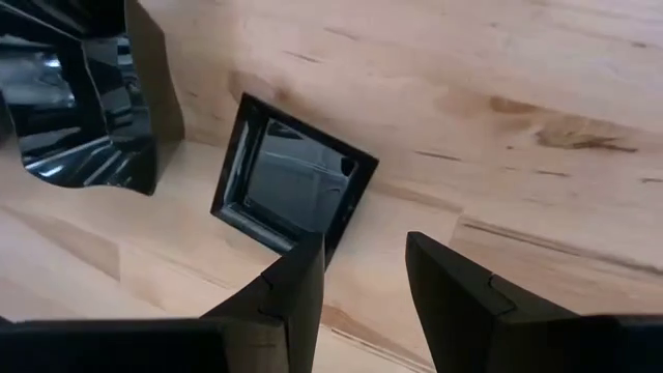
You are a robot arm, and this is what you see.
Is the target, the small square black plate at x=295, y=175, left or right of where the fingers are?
Going by the photo, left.

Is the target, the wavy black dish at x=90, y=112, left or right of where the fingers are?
Going by the photo, left.

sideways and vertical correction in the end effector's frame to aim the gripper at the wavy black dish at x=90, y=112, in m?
It's 0.145 meters to the left and 0.031 meters up.

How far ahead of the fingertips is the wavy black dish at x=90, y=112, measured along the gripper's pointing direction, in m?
I'd say 0.087 meters.

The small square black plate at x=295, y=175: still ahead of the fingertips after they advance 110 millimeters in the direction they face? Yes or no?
no

